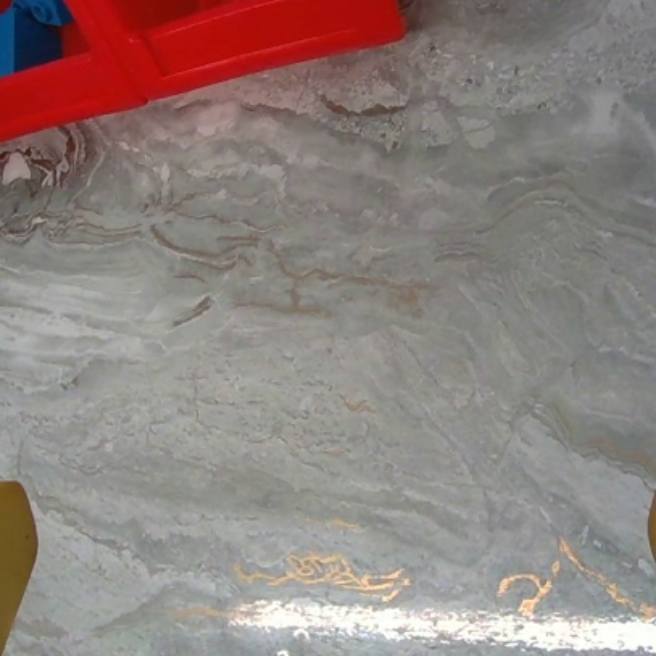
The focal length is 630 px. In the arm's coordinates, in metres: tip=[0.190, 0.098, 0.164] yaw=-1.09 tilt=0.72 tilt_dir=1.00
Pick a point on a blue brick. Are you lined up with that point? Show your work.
Blue brick: at (8, 42)
Where the gripper would land, going straight down: (508, 428)
Error right in the image ~ -0.226 m
Error up in the image ~ 0.188 m
Image right, in the arm's axes = (cos(yaw), sin(yaw)) = (cos(-1.09), sin(-1.09)) = (0.462, -0.887)
Image up, in the arm's axes = (-sin(yaw), cos(yaw)) = (0.887, 0.462)
Move = error right * image right + error up * image up = -0.226 * (0.462, -0.887) + 0.188 * (0.887, 0.462) = (0.062, 0.287) m
Target = tip + move = (0.190, 0.098) + (0.062, 0.287) = (0.252, 0.385) m
Distance to move = sqrt(0.062**2 + 0.287**2) = 0.294 m
Lined up (within 0.02 m)? 0.294 >= 0.02, so no
